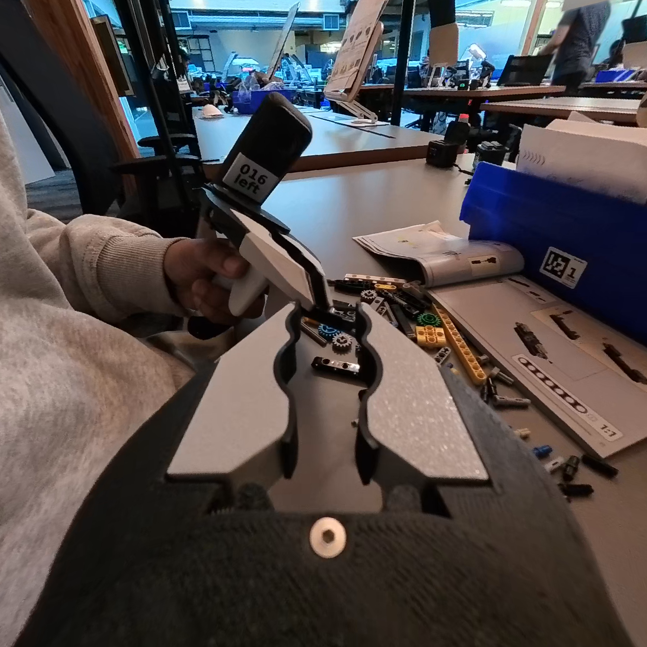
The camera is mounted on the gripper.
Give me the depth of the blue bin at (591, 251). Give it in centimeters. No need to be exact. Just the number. 27
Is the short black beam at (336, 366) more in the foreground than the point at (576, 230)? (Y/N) Y
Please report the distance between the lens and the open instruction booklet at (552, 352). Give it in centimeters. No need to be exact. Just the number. 24
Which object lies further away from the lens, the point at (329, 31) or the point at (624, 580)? point at (329, 31)
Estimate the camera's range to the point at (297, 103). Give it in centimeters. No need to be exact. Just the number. 406
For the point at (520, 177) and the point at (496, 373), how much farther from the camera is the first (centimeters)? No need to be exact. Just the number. 9
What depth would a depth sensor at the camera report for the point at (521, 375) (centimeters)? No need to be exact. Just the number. 22
